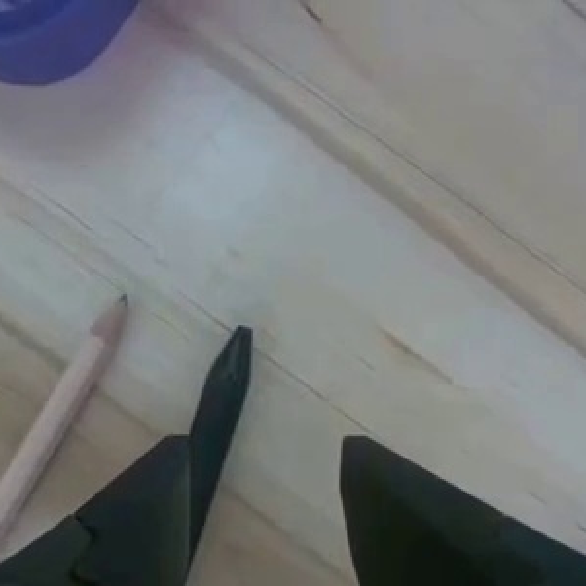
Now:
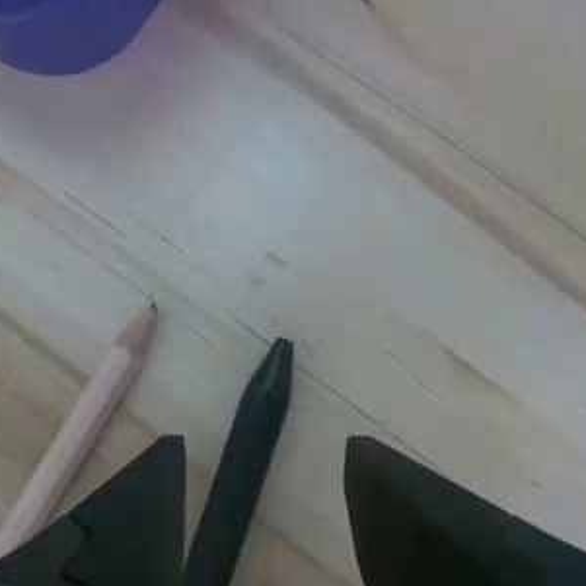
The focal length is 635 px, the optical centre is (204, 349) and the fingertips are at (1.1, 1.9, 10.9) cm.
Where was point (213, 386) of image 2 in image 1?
[179, 369]
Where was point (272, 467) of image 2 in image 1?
[234, 440]
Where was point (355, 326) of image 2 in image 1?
[307, 313]
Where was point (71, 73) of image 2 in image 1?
[47, 82]
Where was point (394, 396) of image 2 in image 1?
[341, 375]
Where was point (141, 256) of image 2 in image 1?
[112, 251]
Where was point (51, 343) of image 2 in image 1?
[31, 332]
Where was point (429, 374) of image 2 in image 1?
[372, 356]
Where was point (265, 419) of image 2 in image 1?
[228, 398]
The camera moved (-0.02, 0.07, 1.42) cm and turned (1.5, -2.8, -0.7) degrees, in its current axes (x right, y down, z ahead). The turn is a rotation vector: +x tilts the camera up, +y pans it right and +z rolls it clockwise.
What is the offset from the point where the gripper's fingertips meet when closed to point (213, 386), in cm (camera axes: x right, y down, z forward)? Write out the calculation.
Match in image 1: (179, 369)
Lens distortion: small
With the camera's turn undone = (179, 369) rotated by (-1.5, 2.8, 0.7) degrees = (210, 386)
Disparity in x = 210 − 213 = -3 px, too small to triangulate
Estimated depth ≈ 13.8 cm
Right of the camera = (x − centre x) × depth / focal length = (213 − 204) × 13.8 / 635 = 0.2 cm
Down from the camera = (y − centre y) × depth / focal length = (386 − 349) × 13.8 / 635 = 0.8 cm
Offset = (right, down, depth) − fingertips = (0.2, 0.8, 13.8) − (1.1, 1.9, 10.9) = (-0.9, -1.1, 2.9) cm
Between the fingers? no
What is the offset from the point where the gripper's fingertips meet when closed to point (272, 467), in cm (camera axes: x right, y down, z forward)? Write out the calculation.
Match in image 1: (234, 440)
Lens distortion: small
With the camera's turn undone = (234, 440) rotated by (-1.5, 2.8, 0.7) degrees = (264, 458)
Disparity in y = 458 − 467 = -9 px, too small to triangulate
Estimated depth ≈ 13.7 cm
Right of the camera = (x − centre x) × depth / focal length = (272 − 204) × 13.7 / 635 = 1.5 cm
Down from the camera = (y − centre y) × depth / focal length = (467 − 349) × 13.7 / 635 = 2.5 cm
Offset = (right, down, depth) − fingertips = (1.5, 2.5, 13.7) − (1.1, 1.9, 10.9) = (0.4, 0.6, 2.8) cm
Between the fingers? no
